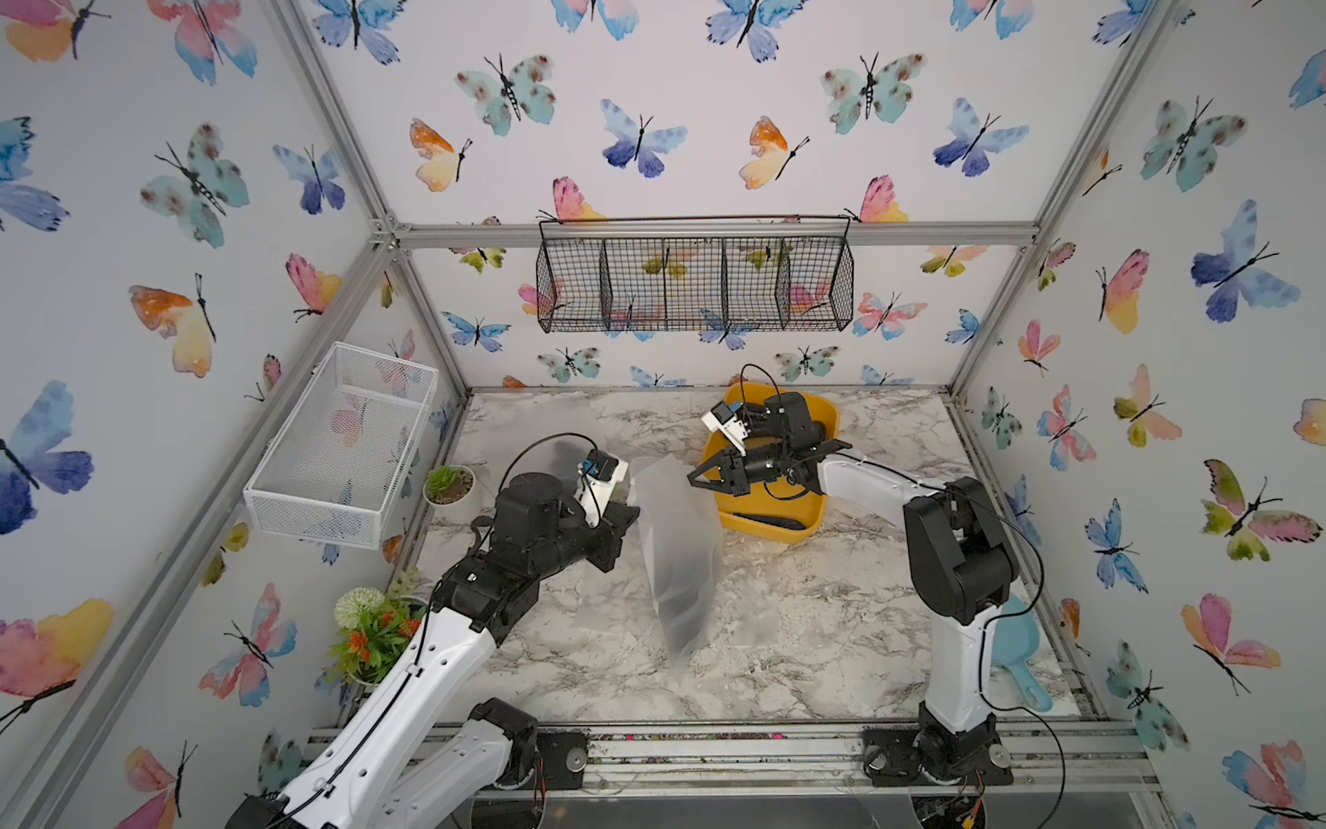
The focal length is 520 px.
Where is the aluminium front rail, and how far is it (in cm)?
(807, 761), 76.4 cm
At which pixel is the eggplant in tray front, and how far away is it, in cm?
(793, 525), 96.1 cm
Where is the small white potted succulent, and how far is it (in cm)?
(446, 490), 94.7 cm
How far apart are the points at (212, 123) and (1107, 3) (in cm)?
118.2
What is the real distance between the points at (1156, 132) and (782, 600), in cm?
88.8
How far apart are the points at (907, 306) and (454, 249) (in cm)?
92.6
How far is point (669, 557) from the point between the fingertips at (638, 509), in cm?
9.9
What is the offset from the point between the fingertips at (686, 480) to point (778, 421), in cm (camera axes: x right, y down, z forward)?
14.0, -9.6, -6.6
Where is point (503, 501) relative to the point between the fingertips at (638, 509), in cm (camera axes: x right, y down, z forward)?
-12.1, -3.5, -20.3
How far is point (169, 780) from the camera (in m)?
0.565
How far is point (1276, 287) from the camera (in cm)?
58.4
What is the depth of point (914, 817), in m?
0.712
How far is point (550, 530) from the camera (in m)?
0.574
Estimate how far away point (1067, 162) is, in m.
0.864
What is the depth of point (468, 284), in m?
1.042
